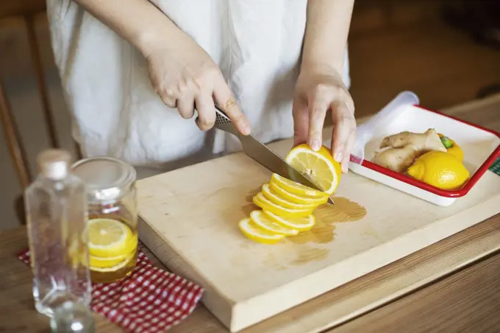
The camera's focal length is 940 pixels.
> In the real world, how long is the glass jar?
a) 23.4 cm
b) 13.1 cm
b
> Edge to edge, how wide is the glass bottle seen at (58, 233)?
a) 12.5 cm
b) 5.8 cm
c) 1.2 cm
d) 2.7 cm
b
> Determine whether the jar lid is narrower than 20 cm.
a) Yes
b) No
a
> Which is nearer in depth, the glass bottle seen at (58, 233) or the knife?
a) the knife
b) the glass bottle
b
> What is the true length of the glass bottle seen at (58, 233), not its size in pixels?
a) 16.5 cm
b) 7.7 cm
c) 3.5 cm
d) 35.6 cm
a
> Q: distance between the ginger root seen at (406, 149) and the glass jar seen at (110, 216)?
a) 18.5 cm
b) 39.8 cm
b
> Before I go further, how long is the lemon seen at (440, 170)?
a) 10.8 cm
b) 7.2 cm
b
